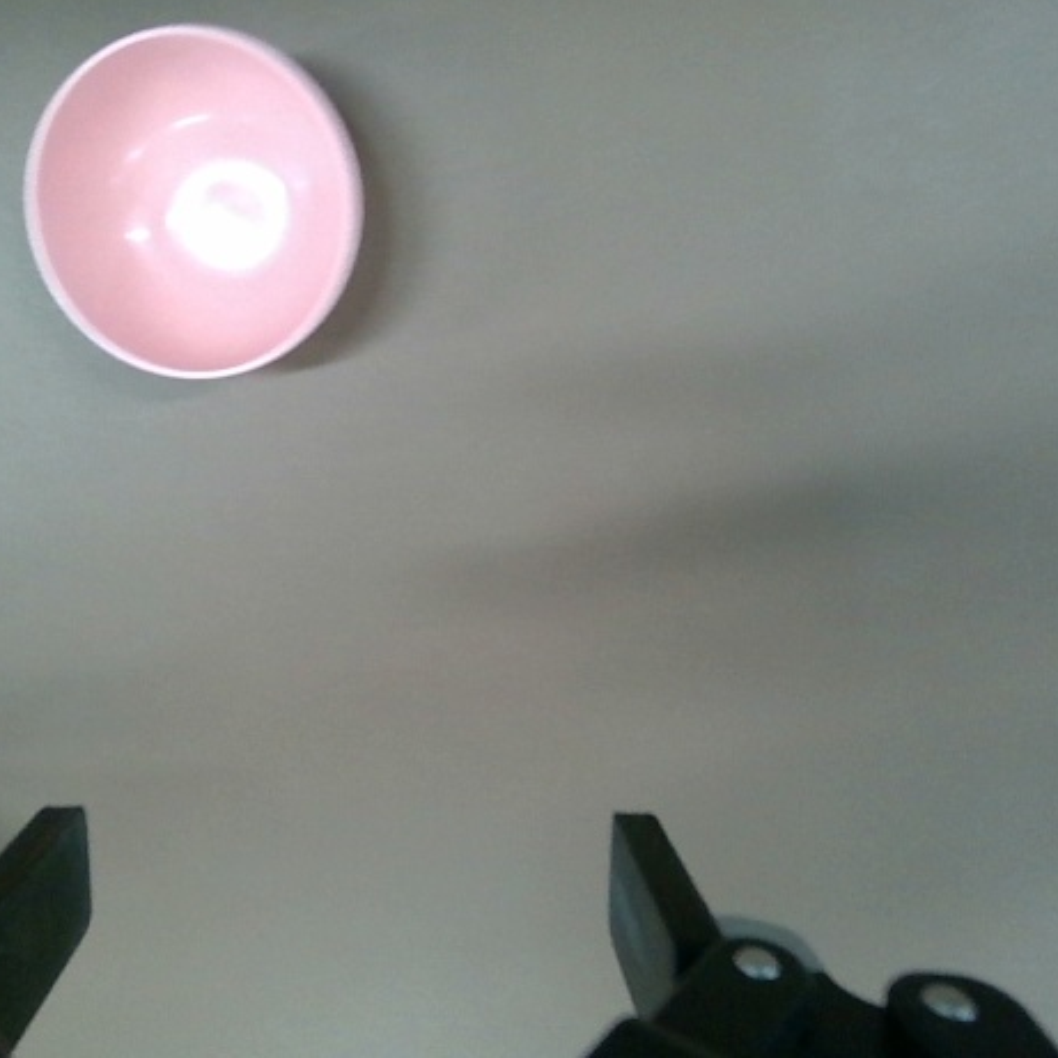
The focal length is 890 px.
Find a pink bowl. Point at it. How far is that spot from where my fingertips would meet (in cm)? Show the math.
Where the fingertips would meet: pixel (358, 834), depth ≈ 16.4 cm
Pink bowl: pixel (193, 173), depth ≈ 39.0 cm
Ahead = object depth - fingertip depth = 39.0 - 16.4 = 22.6 cm
Right of the fingertips ≈ -8.7 cm
Down from the fingertips ≈ -20.9 cm
Total distance = √(ahead² + right² + down²) = √(22.6² + (-8.7)² + (-20.9)²) = 32.0 cm
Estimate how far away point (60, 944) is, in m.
0.14
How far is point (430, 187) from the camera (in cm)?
39.9
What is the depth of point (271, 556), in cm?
45.0
